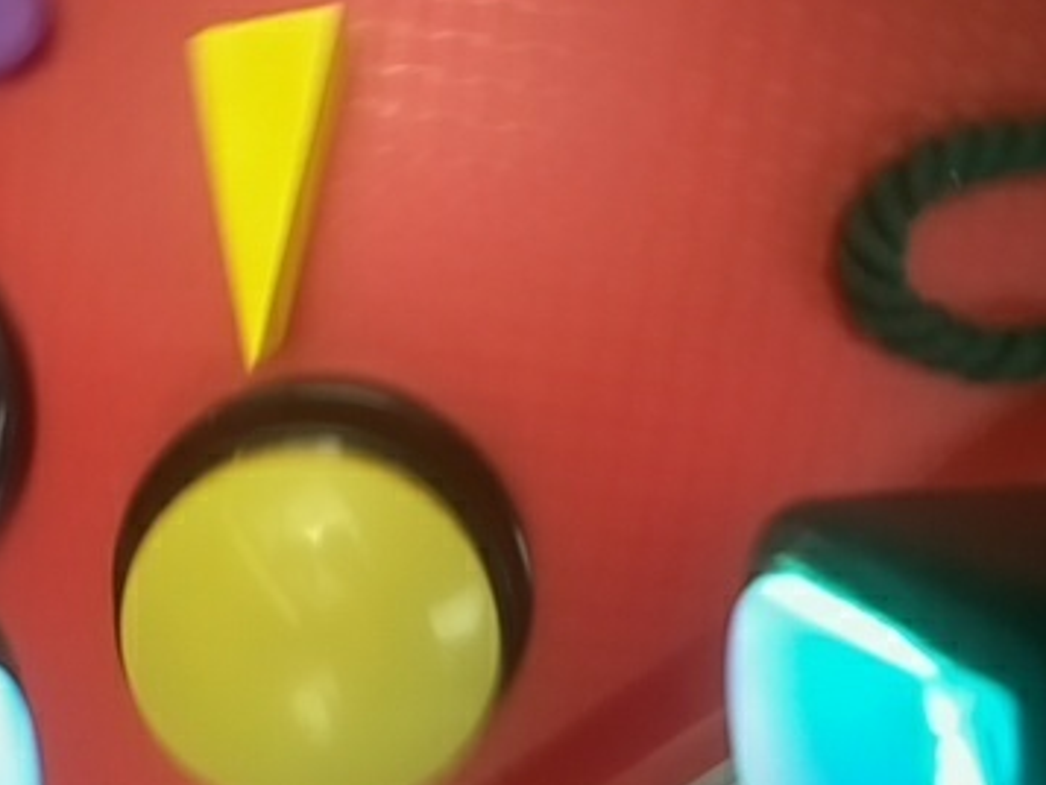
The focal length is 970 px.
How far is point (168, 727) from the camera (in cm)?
18.3
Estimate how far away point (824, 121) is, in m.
0.198
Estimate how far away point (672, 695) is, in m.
0.204
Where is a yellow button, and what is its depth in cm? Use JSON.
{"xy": [309, 625], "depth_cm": 17.8}
